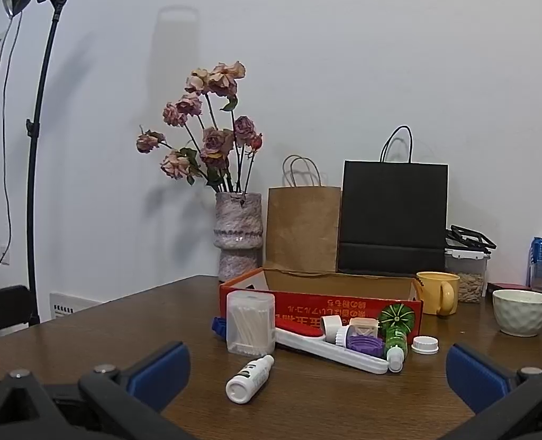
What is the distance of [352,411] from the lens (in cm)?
35.9

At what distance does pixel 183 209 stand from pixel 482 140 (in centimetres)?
89.2

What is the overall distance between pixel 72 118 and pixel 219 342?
1.251 metres

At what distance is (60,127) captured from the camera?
1430mm

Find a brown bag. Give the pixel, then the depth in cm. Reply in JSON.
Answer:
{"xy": [303, 228], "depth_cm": 101.5}

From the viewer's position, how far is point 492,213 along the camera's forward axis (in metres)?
0.907

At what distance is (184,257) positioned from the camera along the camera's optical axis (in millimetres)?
1220

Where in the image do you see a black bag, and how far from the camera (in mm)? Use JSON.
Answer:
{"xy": [393, 218], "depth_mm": 892}

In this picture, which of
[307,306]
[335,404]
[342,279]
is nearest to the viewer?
[335,404]

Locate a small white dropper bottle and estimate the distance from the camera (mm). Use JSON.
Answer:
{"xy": [248, 379], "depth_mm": 384}

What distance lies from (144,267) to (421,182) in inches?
35.87

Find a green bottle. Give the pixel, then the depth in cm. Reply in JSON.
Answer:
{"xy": [396, 330], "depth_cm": 53.2}

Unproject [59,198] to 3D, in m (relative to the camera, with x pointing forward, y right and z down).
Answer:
(1.427, -0.854, -0.102)

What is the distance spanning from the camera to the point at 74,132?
54.99 inches

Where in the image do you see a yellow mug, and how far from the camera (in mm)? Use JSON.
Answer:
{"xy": [437, 292], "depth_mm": 729}

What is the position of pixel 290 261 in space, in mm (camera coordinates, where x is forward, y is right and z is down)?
(1019, 50, 107)

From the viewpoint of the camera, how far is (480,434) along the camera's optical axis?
0.183 feet

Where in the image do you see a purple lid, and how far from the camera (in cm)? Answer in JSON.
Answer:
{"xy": [364, 341], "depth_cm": 52.8}

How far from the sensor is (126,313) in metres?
0.702

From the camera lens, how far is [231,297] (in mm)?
532

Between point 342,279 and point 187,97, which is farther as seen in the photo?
point 187,97

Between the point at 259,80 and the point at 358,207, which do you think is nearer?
the point at 358,207

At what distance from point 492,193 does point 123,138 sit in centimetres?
117.8
